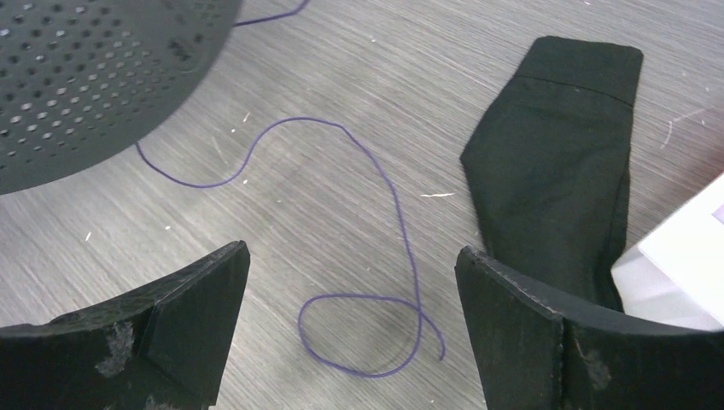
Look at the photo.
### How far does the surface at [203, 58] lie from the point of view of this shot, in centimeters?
15.3 cm

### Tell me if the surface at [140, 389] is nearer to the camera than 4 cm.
no

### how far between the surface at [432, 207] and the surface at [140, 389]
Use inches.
9.4 in

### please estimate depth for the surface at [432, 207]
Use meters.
0.289 m

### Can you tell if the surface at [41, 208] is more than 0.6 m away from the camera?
no

